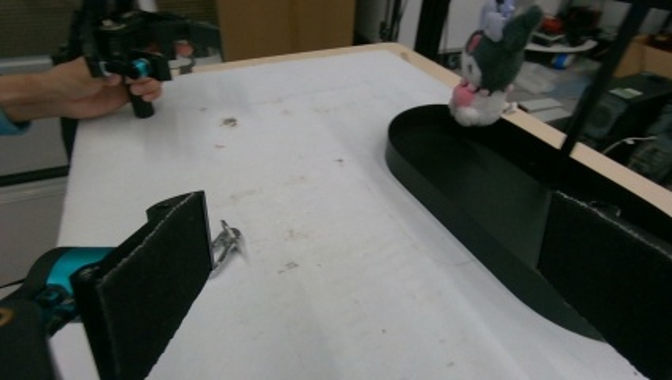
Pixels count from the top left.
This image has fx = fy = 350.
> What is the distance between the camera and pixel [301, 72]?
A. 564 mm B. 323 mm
A
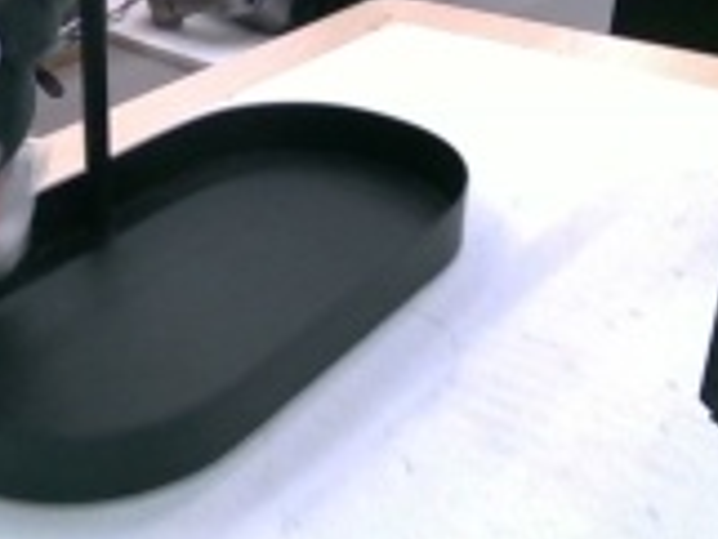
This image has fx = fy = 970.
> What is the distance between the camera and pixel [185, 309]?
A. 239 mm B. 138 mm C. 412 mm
C
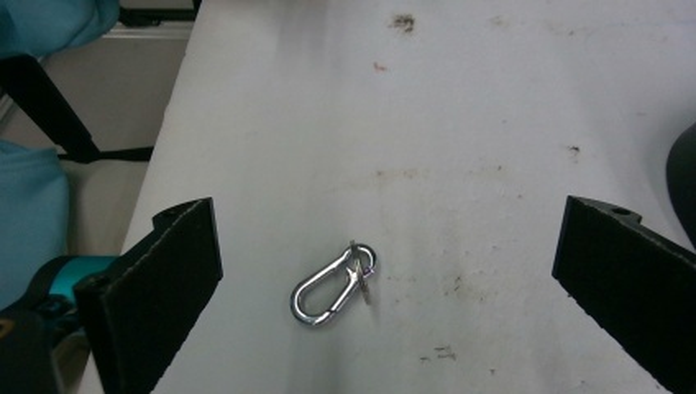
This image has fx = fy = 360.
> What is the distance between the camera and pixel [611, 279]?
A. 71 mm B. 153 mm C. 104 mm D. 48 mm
A
